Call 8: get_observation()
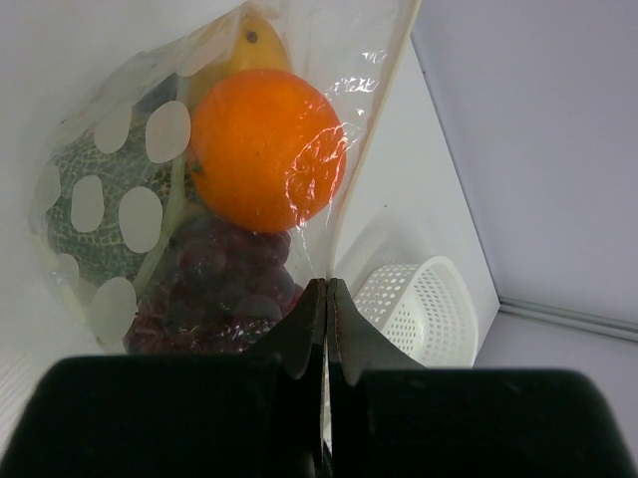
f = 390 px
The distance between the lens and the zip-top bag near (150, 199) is 16.9 cm.
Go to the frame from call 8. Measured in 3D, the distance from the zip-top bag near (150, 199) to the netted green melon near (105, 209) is 3.1 cm.
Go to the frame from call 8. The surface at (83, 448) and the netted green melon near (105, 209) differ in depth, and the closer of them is the surface at (83, 448).
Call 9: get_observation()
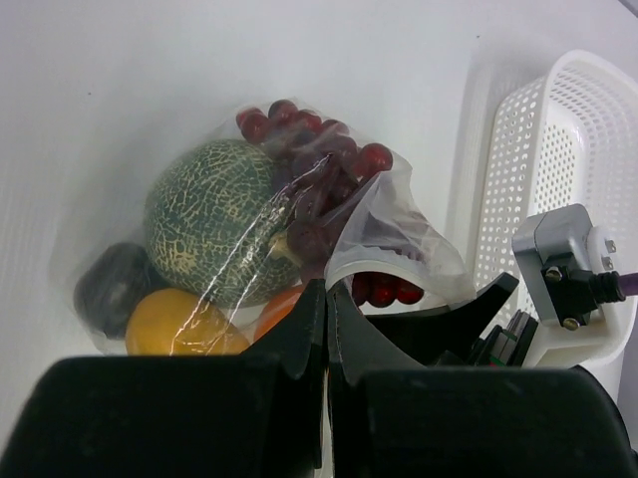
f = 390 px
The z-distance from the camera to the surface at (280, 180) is 22.6 cm.
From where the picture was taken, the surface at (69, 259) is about 28.9 cm away.
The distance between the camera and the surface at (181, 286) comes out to 24.1 cm.
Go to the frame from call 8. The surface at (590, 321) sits 76.3 cm from the camera.
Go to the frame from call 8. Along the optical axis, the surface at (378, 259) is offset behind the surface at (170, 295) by 37.9 cm.
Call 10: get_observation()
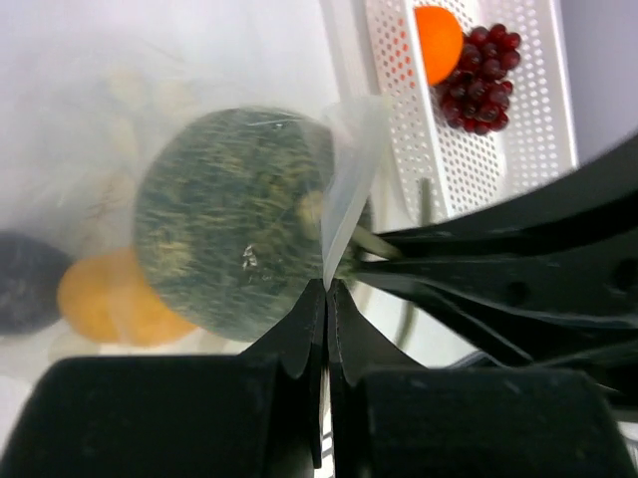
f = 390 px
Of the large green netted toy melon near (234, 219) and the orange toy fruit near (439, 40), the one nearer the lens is the large green netted toy melon.
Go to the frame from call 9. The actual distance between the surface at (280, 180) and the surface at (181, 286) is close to 9.0 cm.
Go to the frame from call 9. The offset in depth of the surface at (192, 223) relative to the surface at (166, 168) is -8.3 cm.
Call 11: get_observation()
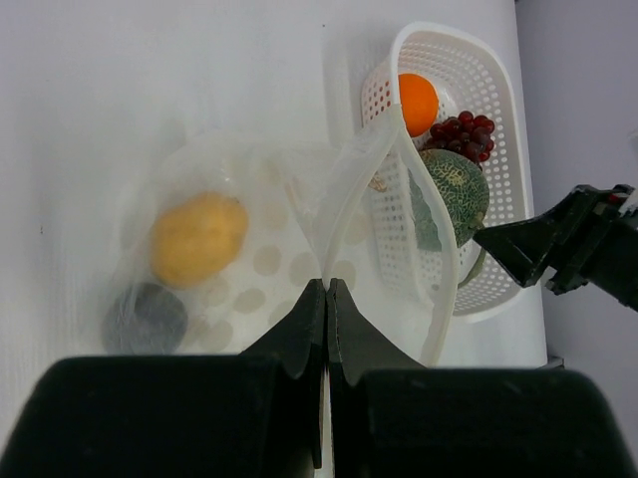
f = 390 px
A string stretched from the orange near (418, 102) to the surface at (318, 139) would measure 12.8 cm.
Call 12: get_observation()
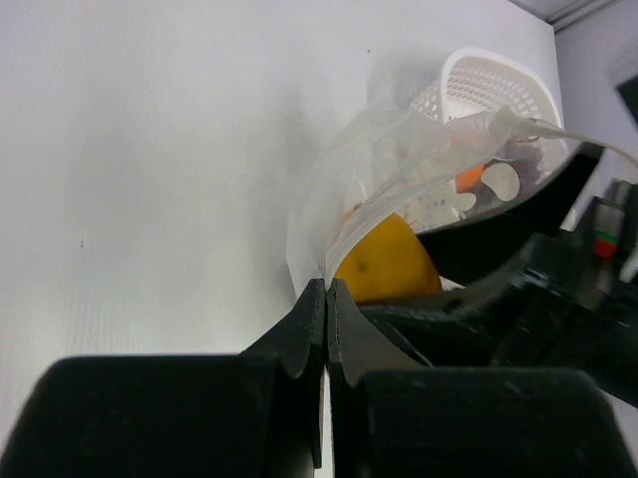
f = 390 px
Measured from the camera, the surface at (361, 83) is 45.8 cm away.
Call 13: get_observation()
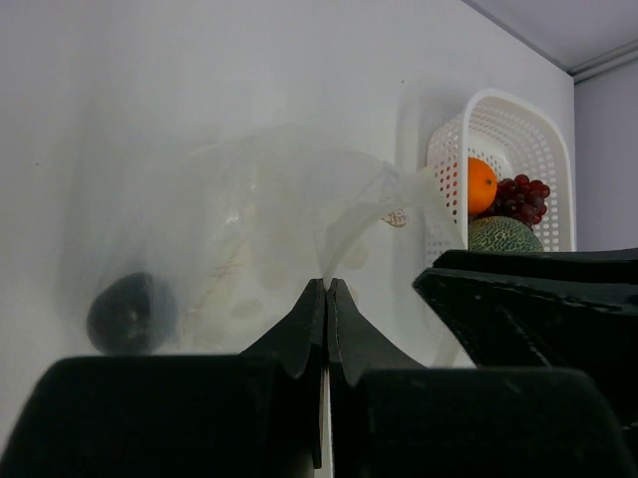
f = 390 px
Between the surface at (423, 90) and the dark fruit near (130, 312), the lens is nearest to the dark fruit near (130, 312).
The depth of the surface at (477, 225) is 46.4 cm.
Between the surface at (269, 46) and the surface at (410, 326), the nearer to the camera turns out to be the surface at (269, 46).
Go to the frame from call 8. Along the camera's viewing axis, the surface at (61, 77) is 26.7 cm out.
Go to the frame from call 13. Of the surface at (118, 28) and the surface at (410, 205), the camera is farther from the surface at (410, 205).
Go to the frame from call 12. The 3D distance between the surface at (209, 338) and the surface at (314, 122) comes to 24.2 cm.
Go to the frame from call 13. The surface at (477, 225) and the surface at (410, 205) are 8.4 cm apart.
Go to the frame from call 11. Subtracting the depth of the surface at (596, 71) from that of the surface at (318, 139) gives -20.3 cm.
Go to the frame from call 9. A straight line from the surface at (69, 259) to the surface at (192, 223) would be 12.7 cm long.
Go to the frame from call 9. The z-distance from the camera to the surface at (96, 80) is 29.2 cm.
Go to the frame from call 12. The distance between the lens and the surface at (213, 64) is 36.5 cm.
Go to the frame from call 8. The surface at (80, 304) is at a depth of 28.8 cm.
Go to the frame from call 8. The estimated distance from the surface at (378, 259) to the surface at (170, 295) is 40.3 cm.
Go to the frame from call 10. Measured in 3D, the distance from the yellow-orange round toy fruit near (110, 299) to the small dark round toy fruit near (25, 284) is 5.5 cm.
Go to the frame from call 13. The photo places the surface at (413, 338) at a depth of 49.5 cm.
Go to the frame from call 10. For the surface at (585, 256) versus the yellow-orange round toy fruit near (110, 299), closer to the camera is the surface at (585, 256).
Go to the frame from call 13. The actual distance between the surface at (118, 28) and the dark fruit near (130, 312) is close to 25.4 cm.
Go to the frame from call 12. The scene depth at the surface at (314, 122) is 41.7 cm.
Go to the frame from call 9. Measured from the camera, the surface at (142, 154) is 30.8 cm away.
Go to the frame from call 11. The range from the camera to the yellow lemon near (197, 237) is 33.8 cm.
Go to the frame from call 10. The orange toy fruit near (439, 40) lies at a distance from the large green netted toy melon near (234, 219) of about 33.0 cm.
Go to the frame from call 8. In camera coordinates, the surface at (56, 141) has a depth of 26.7 cm.
